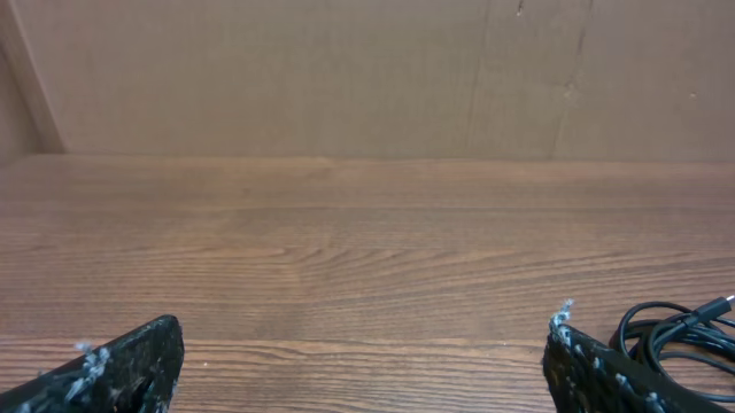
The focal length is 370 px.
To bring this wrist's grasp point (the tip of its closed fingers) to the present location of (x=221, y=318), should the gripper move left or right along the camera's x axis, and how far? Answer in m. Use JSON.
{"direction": "left", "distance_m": 0.126}

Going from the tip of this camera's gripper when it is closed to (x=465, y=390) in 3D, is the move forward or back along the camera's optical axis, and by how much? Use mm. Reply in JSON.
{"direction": "forward", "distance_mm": 168}

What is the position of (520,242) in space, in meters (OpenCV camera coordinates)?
(0.171, 0.040, 0.418)

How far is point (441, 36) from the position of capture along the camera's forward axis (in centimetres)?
53.4

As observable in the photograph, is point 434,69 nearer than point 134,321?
No

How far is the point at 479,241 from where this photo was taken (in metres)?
0.42

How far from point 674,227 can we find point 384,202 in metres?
0.35

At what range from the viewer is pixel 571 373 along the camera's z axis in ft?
0.28

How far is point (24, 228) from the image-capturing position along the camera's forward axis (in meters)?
0.43

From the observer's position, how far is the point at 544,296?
0.34 m

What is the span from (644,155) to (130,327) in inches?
29.84

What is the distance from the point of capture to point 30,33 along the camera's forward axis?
542 millimetres

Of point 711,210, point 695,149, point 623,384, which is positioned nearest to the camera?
point 623,384

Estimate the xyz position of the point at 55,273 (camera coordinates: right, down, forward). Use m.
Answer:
(-0.309, 0.066, 0.364)

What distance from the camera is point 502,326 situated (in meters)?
0.31

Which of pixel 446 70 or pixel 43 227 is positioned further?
pixel 446 70

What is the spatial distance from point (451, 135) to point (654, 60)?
31.3 cm

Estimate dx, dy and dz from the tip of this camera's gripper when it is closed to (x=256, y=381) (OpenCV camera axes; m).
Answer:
(-0.080, 0.092, 0.172)

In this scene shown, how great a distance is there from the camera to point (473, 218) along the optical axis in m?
0.46

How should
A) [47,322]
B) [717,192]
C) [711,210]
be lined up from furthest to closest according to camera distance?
1. [717,192]
2. [711,210]
3. [47,322]

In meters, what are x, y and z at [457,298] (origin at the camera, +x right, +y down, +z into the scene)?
(0.081, 0.084, 0.342)

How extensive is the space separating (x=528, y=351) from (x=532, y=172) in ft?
1.17

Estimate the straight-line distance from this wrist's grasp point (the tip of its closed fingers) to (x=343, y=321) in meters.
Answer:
0.23

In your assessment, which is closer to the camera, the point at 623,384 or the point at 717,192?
the point at 623,384

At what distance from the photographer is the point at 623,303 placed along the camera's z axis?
337 mm

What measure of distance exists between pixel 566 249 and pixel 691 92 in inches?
15.72

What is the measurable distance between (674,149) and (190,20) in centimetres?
79.1
